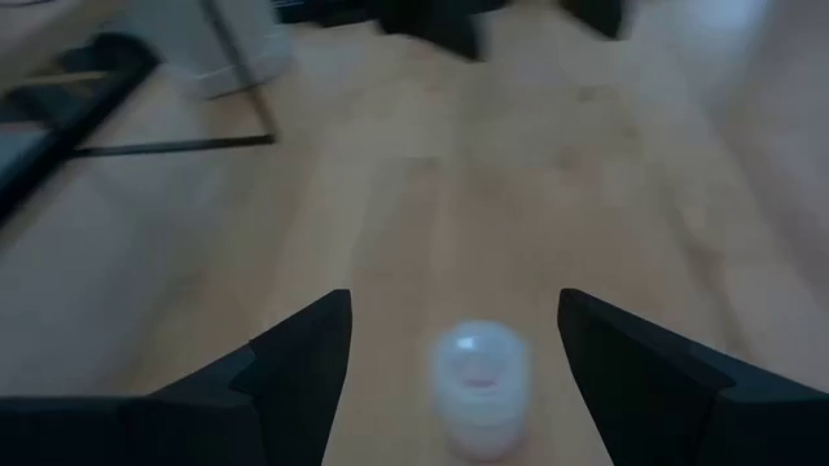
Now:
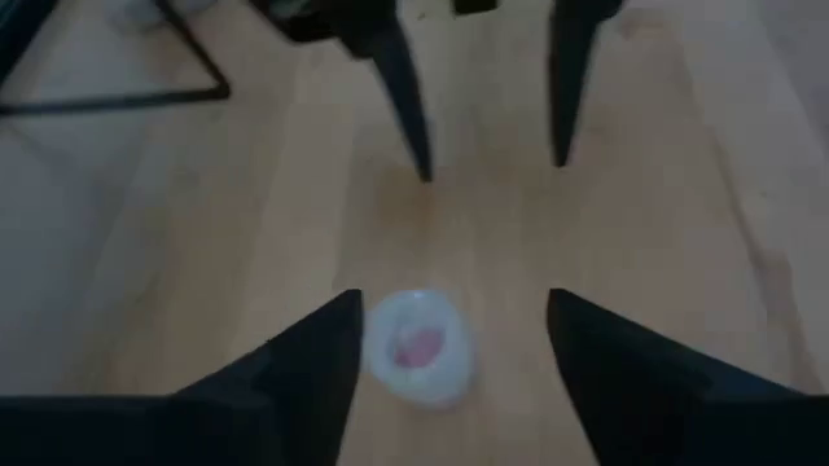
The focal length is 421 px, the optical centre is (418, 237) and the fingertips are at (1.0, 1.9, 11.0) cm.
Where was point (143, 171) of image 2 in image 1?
[197, 195]
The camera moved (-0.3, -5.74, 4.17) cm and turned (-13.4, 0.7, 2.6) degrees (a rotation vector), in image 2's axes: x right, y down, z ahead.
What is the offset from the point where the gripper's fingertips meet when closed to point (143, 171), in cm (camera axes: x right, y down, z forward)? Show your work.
In image 1: (197, 195)
Lens distortion: small
Corrected for the turn = (197, 195) rotated by (13.4, -0.7, -2.6) degrees = (175, 102)
Disparity in y = 102 - 171 = -69 px
Pixels from centre = 102 - 237 = -135 px
Depth = (focal length * move down - pixels from centre * move ahead) / disparity = (421 * (-5.74) - (-135) * 4.17) / (-69) = (-2416.54 - (-562.95)) / (-69) = -1853.59 / (-69) = 26.9 cm
Right of the camera: about -17.7 cm
Down from the camera: about -4.3 cm
From the fingertips = (right, down, depth) - fingertips = (-17.7, -4.3, 26.9) - (1.0, 1.9, 11.0) = (-18.7, -6.2, 15.9) cm
If I closed now, would that point be between the fingertips? no
